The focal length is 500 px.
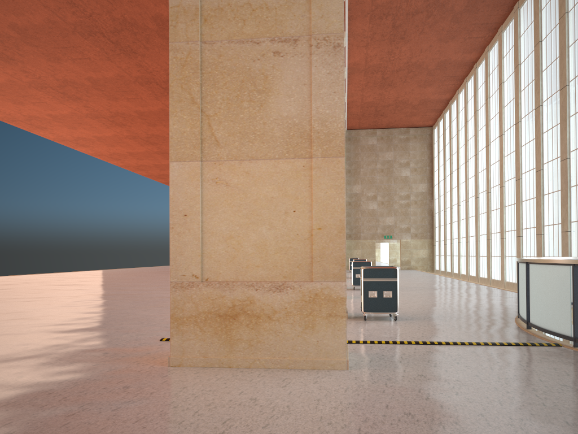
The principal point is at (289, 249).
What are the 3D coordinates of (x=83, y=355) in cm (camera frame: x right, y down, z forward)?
(-396, 203, 962)

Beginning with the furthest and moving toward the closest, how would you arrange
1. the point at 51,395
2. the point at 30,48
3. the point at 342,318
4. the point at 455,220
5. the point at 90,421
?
1. the point at 455,220
2. the point at 30,48
3. the point at 342,318
4. the point at 51,395
5. the point at 90,421

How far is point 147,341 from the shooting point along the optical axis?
11.1 metres

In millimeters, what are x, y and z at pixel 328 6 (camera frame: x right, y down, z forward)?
(656, -4061, 8347)

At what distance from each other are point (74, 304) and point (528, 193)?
82.7 feet

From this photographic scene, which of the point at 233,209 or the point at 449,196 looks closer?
the point at 233,209

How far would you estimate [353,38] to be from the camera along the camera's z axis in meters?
35.7

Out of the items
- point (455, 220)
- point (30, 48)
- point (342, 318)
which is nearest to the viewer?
point (342, 318)

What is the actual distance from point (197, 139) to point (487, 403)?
19.8ft

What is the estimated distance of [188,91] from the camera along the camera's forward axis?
28.2ft

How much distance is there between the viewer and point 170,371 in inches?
323

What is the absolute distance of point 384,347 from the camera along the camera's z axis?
10.2 metres

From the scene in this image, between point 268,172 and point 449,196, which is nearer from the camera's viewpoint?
point 268,172

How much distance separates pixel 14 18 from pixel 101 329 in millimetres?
28899

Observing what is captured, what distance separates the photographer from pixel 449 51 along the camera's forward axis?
125 ft

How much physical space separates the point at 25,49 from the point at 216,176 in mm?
36689

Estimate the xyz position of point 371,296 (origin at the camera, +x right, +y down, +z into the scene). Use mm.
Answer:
(2352, 1350, 14307)

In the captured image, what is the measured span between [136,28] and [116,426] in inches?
1343

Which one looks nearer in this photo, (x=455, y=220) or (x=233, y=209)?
(x=233, y=209)

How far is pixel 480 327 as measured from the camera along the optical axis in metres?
12.9

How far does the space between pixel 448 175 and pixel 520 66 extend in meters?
22.0

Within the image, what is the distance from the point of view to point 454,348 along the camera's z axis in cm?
1001

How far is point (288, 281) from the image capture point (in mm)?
8413
